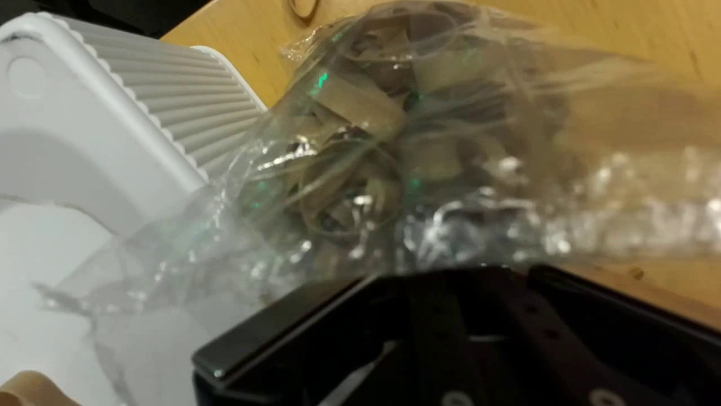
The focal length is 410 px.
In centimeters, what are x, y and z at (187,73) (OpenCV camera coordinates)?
(-8.3, -6.3, 20.0)

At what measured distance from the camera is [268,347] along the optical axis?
0.291ft

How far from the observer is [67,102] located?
0.135 meters

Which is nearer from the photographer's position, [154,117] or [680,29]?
[154,117]

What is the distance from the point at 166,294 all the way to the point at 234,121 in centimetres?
9.5

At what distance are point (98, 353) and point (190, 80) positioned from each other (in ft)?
0.405

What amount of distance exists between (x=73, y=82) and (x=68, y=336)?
0.098 meters

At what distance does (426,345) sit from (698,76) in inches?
13.05

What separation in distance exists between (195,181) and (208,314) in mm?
52

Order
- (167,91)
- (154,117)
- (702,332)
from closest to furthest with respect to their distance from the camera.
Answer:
(702,332) → (154,117) → (167,91)

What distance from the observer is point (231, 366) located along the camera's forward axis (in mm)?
81

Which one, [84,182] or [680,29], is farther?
[680,29]

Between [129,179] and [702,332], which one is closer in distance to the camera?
[702,332]

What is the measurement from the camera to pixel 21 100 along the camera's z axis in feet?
0.445

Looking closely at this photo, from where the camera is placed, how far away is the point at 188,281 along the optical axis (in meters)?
0.149

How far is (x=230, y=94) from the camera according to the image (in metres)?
0.240

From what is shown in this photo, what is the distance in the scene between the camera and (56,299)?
15.8 centimetres

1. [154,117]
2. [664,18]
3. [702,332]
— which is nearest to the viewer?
[702,332]

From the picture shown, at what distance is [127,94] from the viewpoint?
13.9 centimetres

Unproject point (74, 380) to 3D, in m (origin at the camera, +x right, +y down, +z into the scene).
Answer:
(-0.115, 0.072, 0.167)

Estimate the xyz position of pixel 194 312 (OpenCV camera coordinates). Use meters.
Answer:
(-0.063, 0.041, 0.157)

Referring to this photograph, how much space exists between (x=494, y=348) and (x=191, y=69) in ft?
0.633

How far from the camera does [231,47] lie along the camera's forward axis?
0.286 metres
